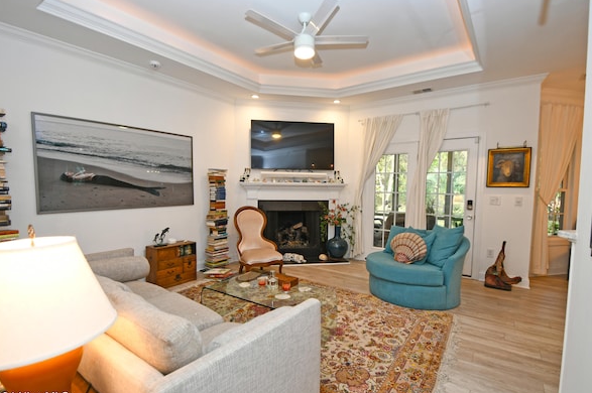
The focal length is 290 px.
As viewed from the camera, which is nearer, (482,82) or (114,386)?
(114,386)

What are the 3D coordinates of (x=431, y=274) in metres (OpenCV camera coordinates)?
(1.45, 0.84, 3.00)

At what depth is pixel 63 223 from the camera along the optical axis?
3169 millimetres

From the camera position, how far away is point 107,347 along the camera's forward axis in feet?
3.92

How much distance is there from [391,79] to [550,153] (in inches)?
105

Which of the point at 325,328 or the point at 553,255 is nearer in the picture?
the point at 325,328

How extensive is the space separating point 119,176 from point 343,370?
3.37 meters

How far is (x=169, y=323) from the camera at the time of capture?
112 cm

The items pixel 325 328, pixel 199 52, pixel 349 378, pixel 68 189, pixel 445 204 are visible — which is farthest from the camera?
pixel 445 204

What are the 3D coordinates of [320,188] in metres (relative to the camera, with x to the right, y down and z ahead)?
(0.44, -0.13, 5.17)

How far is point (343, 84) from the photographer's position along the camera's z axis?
4.74 meters

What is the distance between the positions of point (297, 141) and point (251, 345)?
4.24m

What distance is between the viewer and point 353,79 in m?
4.62

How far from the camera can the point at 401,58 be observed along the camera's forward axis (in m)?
3.98

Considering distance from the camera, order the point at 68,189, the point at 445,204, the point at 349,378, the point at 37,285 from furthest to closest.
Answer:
the point at 445,204 → the point at 68,189 → the point at 349,378 → the point at 37,285

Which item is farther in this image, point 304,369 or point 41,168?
point 41,168

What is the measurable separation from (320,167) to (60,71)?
12.1 feet

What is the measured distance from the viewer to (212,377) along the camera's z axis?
1.04 meters

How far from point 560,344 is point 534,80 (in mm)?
3279

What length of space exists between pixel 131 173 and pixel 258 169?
2039 mm

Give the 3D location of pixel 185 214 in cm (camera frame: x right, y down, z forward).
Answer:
(-168, 27, 437)

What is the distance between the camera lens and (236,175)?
5.12 metres

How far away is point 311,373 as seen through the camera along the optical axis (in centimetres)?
154
